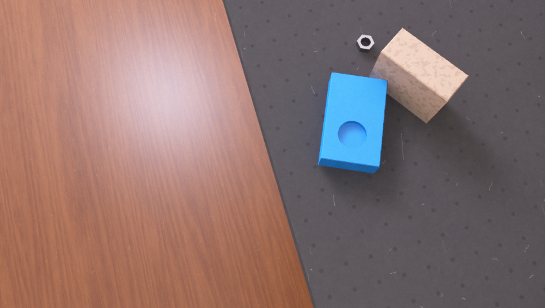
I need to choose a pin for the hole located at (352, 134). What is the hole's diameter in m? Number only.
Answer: 0.02
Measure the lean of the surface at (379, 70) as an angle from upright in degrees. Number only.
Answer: 0
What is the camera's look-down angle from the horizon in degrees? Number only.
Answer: 74
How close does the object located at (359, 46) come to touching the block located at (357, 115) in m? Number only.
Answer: 0.03
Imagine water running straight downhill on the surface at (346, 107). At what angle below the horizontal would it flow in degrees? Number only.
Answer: 0
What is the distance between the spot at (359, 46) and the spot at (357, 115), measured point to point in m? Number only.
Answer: 0.07
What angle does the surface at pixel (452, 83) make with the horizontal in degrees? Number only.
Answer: 0
